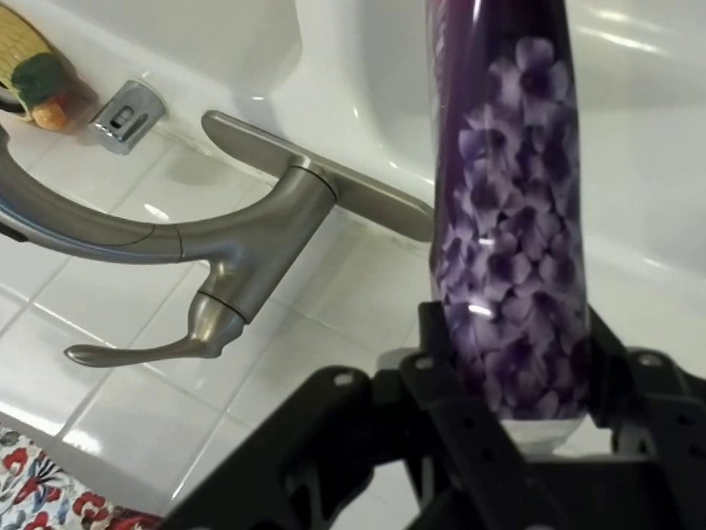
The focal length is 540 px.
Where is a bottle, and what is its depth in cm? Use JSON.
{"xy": [507, 249], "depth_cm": 13.4}
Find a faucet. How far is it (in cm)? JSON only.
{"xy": [252, 240], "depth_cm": 44.2}
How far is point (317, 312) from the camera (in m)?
0.512
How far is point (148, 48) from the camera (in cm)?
48.2
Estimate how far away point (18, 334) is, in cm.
49.7
